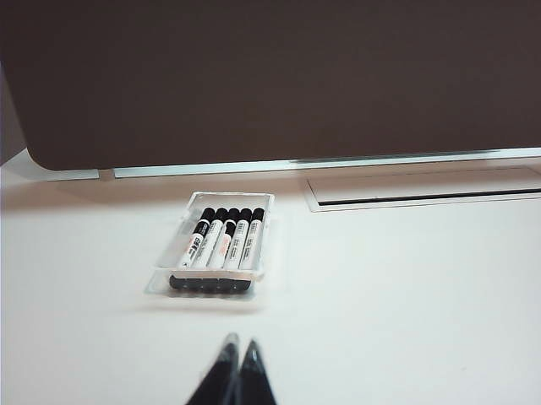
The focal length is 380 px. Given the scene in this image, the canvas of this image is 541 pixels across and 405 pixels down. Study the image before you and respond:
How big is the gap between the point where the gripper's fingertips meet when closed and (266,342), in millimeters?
225

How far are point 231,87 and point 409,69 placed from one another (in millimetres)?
264

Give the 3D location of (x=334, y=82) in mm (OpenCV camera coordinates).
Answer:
(83, -179, 567)

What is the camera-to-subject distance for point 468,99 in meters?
0.606

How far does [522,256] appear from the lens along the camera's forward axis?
1.358ft

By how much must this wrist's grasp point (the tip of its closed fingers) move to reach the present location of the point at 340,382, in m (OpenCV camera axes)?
(0.054, 0.090, 0.179)

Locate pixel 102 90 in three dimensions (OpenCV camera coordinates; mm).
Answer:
(-242, -157, 535)

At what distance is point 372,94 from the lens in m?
0.583

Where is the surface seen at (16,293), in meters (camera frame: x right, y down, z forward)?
(-0.247, 0.085, 0.364)

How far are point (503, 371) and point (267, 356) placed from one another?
6.83 inches

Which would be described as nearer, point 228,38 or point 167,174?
point 228,38

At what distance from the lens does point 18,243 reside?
1.454 ft

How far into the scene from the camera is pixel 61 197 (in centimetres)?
55.4

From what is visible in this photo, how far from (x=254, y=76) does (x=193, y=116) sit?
0.351ft

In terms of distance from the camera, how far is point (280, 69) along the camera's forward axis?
1.795ft

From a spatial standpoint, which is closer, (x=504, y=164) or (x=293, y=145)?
(x=293, y=145)

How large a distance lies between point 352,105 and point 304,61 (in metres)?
0.103

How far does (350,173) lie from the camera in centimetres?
62.9

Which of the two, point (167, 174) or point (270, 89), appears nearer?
point (270, 89)

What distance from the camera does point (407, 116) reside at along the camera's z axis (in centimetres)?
61.0

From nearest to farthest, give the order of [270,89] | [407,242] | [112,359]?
[112,359] → [407,242] → [270,89]

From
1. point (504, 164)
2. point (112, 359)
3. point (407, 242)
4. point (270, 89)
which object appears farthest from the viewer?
point (504, 164)

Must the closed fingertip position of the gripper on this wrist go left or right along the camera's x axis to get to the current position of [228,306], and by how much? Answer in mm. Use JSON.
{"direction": "left", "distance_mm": 35}

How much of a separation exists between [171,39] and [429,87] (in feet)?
1.255

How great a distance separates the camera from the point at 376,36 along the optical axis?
53.8cm

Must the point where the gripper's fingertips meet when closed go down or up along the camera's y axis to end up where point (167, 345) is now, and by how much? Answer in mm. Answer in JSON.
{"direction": "down", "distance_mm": 75}

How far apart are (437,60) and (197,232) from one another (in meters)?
0.428
